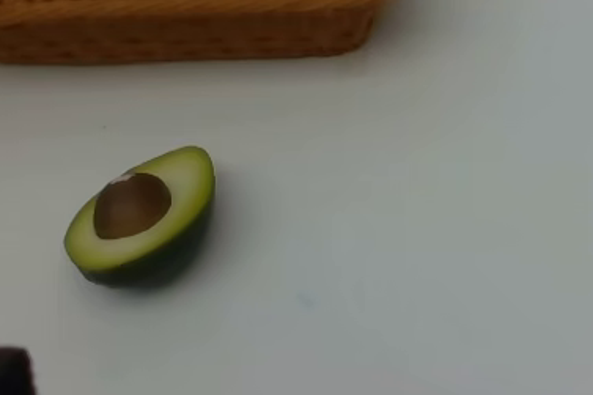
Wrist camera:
1. Width of the halved avocado located at (x=139, y=216) please.
Somewhere near 5.3 centimeters.
2. camera to the halved avocado located at (x=139, y=216) distance pls
The depth is 43.7 centimeters.
3. Tell me how long the halved avocado located at (x=139, y=216) is, end to end.
Maybe 7.7 centimeters.
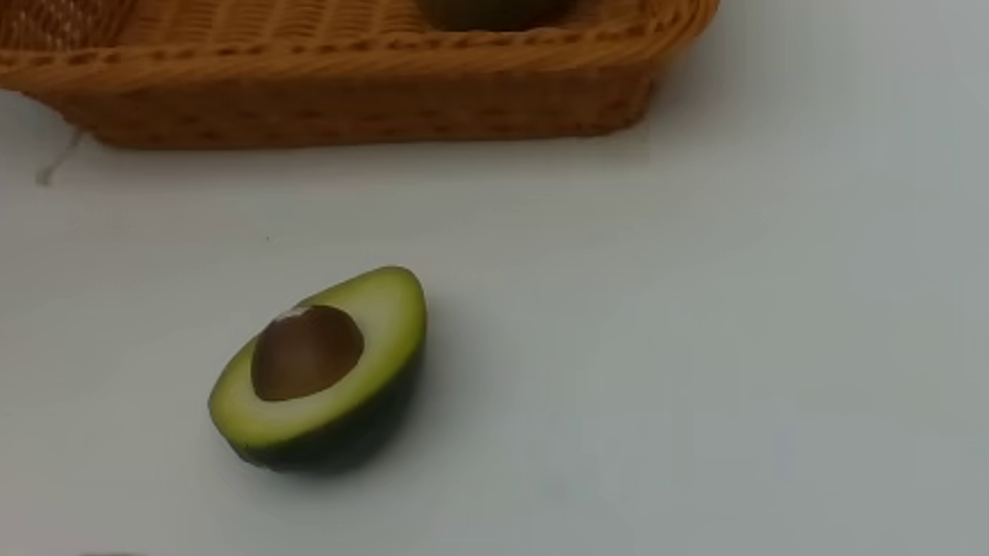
4. camera to the halved avocado located at (x=320, y=365) distance pls
The depth is 43.8 centimeters.
